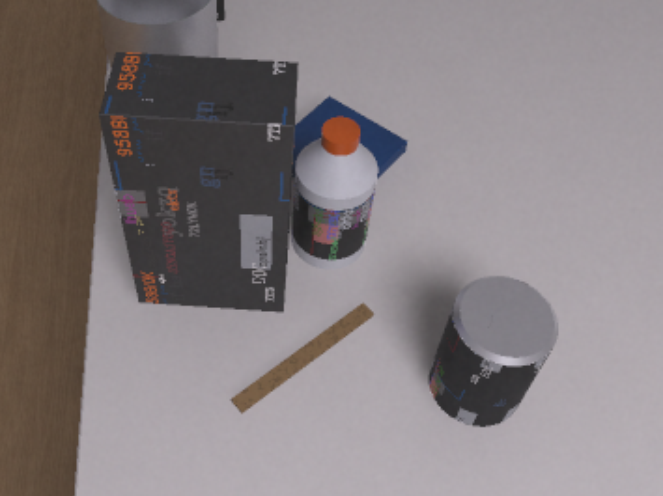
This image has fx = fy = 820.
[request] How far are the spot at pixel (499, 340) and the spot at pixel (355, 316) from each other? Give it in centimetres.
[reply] 15.9 centimeters
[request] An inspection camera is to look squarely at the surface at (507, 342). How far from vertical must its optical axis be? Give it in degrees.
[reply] 0°
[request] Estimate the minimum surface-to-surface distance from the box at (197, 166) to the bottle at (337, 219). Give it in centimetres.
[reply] 0.8 centimeters
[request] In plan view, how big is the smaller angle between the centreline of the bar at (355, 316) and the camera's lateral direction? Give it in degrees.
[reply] 42°
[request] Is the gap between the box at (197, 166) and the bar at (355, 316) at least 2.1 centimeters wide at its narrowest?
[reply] yes
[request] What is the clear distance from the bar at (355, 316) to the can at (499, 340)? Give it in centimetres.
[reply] 6.4 centimeters
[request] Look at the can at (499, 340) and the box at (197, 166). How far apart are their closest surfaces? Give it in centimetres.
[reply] 13.1 centimeters
